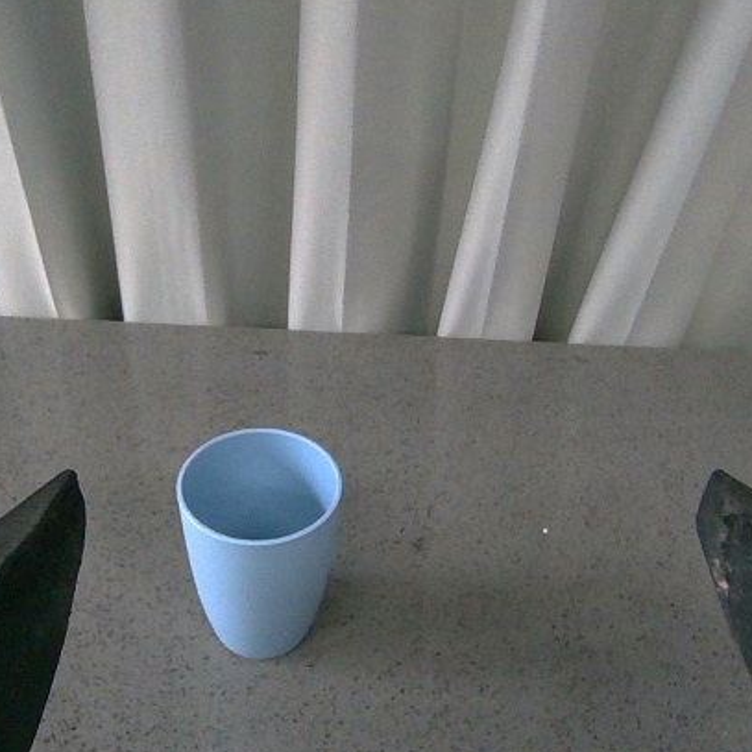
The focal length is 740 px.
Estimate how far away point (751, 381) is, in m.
0.617
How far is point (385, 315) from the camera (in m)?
0.671
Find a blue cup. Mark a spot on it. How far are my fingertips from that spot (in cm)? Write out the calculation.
Where the fingertips would meet: pixel (379, 498), depth ≈ 10.2 cm
Blue cup: pixel (261, 488), depth ≈ 40.1 cm
Forward = object depth - fingertip depth = 40.1 - 10.2 = 29.9 cm
Right of the fingertips ≈ -3.8 cm
Down from the fingertips ≈ 5.8 cm
Total distance = sqrt(forward^2 + right^2 + down^2) = sqrt(29.9^2 + (-3.8)^2 + 5.8^2) = 30.7 cm
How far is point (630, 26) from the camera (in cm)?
53.3
